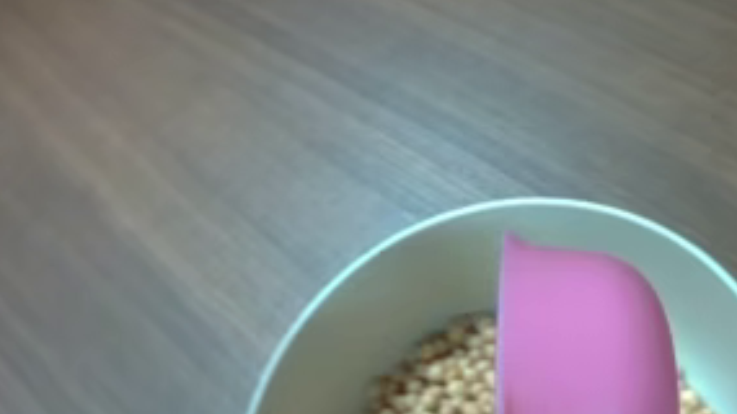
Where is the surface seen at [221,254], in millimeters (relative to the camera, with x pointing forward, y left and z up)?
(449, 72, -25)

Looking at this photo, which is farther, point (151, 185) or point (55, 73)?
point (55, 73)

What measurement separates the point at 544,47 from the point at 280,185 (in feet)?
0.514

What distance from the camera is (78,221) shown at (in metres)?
0.503

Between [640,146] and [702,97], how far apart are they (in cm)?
4.0

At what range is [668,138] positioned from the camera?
38.2cm

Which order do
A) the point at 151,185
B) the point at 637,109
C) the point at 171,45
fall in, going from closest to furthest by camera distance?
1. the point at 637,109
2. the point at 151,185
3. the point at 171,45

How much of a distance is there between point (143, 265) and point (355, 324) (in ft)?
0.680

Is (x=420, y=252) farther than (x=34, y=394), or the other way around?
(x=34, y=394)

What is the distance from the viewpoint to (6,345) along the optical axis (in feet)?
1.553

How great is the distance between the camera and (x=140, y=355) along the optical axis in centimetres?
43.5

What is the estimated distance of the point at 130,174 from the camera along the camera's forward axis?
0.507m

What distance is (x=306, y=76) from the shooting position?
49.7cm

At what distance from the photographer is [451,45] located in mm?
468

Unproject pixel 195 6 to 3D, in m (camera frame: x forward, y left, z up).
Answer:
(0.569, 0.105, 0.126)

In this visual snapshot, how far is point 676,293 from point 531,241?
51 millimetres

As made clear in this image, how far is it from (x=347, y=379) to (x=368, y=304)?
0.096ft

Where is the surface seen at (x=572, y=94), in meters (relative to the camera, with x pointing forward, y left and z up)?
(0.418, -0.104, 0.057)

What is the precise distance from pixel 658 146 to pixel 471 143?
0.094 meters

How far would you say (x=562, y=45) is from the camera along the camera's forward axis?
0.437m

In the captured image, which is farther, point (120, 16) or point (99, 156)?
point (120, 16)

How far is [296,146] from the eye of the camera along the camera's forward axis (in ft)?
1.546

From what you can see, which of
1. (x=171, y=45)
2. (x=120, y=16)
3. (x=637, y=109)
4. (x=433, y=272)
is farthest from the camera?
(x=120, y=16)
